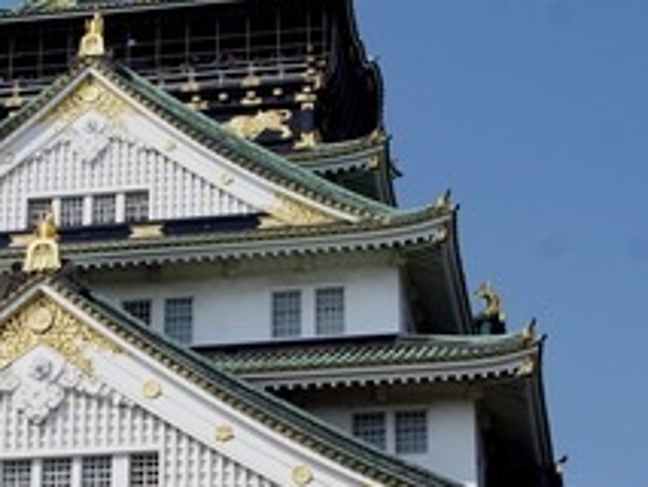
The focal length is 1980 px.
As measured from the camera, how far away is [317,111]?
38427 mm

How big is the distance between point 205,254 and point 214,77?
8.16 m

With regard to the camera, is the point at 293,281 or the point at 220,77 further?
the point at 220,77

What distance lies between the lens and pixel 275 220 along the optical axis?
3234 cm

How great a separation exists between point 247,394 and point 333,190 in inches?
231

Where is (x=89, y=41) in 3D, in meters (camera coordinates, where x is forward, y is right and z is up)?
(35.02, -4.15, 3.58)

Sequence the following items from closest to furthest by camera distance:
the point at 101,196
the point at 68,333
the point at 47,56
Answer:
the point at 68,333 < the point at 101,196 < the point at 47,56

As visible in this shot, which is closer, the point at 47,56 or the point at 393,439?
the point at 393,439

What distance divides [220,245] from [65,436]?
5362 millimetres

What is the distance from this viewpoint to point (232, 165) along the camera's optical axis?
33.1 m

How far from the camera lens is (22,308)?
92.5 ft

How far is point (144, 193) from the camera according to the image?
33.8m

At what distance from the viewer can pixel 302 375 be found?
29.6 meters

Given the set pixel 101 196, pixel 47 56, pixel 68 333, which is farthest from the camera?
pixel 47 56

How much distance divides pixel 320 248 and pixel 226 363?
2.63m

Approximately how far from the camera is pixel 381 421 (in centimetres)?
3004

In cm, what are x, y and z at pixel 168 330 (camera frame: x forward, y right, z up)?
(3245, -256, -143)

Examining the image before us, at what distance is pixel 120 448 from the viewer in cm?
2746

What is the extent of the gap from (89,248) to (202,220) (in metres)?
1.94

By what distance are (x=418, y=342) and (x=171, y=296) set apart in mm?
4620

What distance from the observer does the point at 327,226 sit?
3148 cm

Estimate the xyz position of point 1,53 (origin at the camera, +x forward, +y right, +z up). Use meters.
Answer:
(39.96, -6.53, 3.85)
